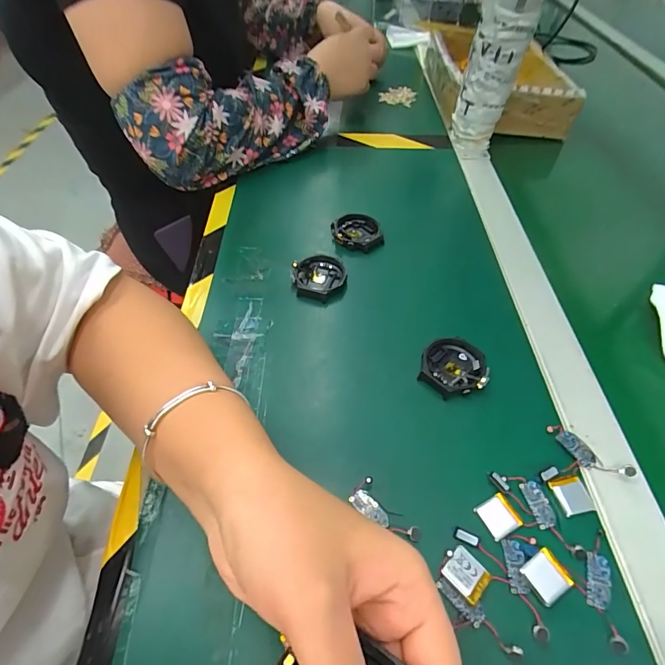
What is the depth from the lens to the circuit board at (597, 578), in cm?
23.2
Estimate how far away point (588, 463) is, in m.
0.27
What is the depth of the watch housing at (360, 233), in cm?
42.4
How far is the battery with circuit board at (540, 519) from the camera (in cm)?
25.4
